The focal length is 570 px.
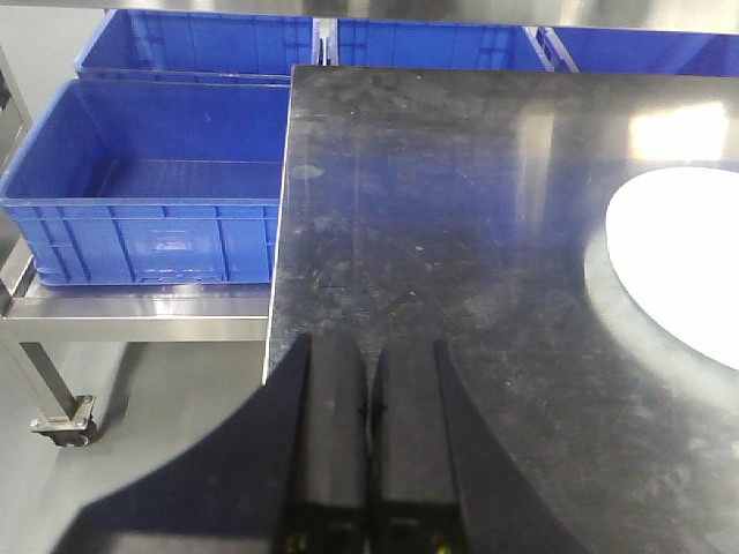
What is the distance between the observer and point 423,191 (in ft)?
1.403

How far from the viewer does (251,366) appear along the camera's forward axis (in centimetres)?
129.1

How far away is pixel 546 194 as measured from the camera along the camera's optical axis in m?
0.431

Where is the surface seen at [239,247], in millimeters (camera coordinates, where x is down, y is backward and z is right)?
(-2, -835, -166)

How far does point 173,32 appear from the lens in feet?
4.294

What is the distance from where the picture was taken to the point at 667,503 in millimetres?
269

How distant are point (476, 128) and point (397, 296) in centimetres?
20.6

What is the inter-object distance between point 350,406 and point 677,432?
27.1cm

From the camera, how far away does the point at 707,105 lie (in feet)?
1.757

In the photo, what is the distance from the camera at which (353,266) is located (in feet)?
1.218

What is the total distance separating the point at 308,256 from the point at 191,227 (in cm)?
46.8

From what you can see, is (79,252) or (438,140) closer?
(438,140)

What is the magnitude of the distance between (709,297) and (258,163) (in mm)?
880

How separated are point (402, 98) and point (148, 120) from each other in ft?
2.243

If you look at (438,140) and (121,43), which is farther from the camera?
(121,43)

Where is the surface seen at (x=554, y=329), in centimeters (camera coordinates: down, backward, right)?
(4.8, -34.1, 11.9)

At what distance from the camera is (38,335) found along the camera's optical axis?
84.7 centimetres

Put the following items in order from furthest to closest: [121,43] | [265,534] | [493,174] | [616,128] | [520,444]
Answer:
[121,43] > [616,128] > [493,174] > [520,444] > [265,534]

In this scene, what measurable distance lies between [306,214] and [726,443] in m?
0.279

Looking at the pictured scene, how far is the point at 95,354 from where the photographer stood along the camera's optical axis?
128.6 centimetres

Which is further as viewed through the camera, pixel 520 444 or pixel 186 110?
pixel 186 110

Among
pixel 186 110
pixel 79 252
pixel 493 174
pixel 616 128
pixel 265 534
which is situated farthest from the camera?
pixel 186 110

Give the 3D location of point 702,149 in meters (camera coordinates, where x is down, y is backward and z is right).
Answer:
(-0.083, -0.484, 0.292)
